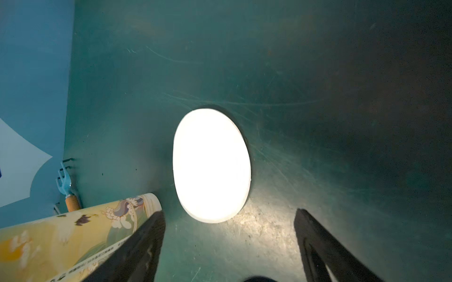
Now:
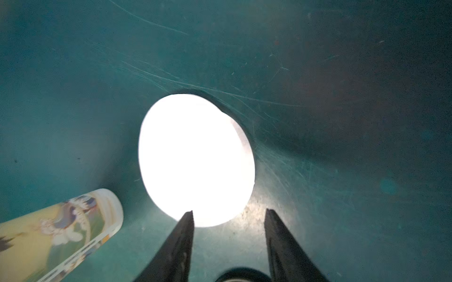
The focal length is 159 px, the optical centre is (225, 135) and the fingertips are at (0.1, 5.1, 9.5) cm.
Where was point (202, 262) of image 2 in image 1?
[223, 267]
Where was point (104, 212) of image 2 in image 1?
[148, 210]
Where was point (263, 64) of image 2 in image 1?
[261, 73]
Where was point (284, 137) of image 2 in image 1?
[287, 136]
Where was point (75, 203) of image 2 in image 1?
[129, 200]
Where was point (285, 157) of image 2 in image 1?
[290, 155]
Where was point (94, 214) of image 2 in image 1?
[141, 210]
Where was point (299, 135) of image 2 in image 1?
[301, 132]
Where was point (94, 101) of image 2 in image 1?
[146, 125]
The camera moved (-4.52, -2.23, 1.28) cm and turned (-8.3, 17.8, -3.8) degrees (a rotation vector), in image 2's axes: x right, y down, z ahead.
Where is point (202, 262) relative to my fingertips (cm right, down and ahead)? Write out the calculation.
Same point in image 1: (223, 267)
Lens distortion: small
With the camera's turn undone = (223, 267) rotated by (8.3, -17.8, 3.8) degrees = (167, 236)
Shift in x = 167 − 202 = -35 px
Pixels from centre = 167 − 225 = -58 px
Depth = (focal length × move right − pixels from centre × move ahead) / shift = (159 × (-4.52) − (-58) × 1.28) / (-35) = (-718.68 − (-74.24)) / (-35) = -644.44 / (-35) = 18.4 cm
Right of the camera ≈ -2.6 cm
Down from the camera ≈ 13.9 cm
From the fingertips = (right, down, depth) − fingertips = (-2.6, 13.9, 18.4) − (0.1, 5.1, 9.5) = (-2.7, 8.8, 8.9) cm
Would closing now pinch that exact spot? no
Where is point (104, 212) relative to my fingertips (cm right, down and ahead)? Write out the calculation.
Same point in image 1: (148, 210)
Lens distortion: small
With the camera's turn undone = (148, 210) rotated by (8.3, -17.8, 3.8) degrees = (76, 190)
Shift in x = 76 − 104 = -28 px
Pixels from centre = 76 − 225 = -149 px
Depth = (focal length × move right − pixels from centre × move ahead) / shift = (159 × (-4.52) − (-149) × 1.28) / (-28) = (-718.68 − (-190.72)) / (-28) = -527.96 / (-28) = 18.9 cm
Right of the camera ≈ -14.4 cm
Down from the camera ≈ 8.6 cm
From the fingertips = (right, down, depth) − fingertips = (-14.4, 8.6, 18.9) − (0.1, 5.1, 9.5) = (-14.5, 3.5, 9.4) cm
Would closing now pinch that exact spot? no
